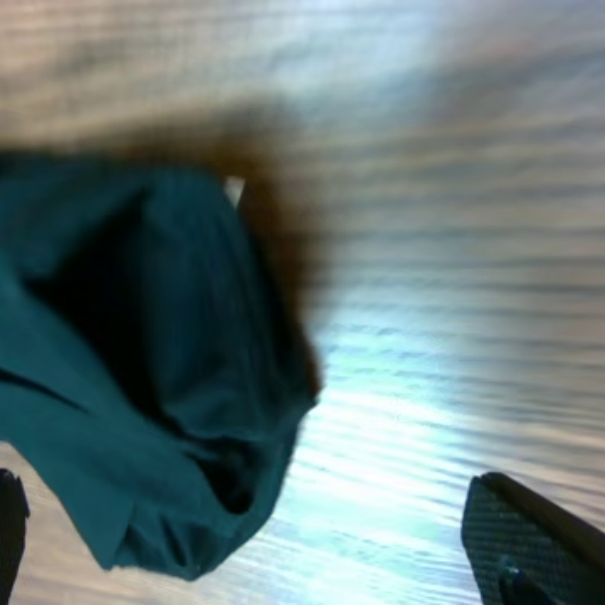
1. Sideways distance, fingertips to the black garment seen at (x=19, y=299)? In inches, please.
It's 2.9 inches left.
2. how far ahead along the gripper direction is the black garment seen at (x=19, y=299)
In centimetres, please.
The black garment seen at (x=19, y=299) is 9.0 centimetres ahead.
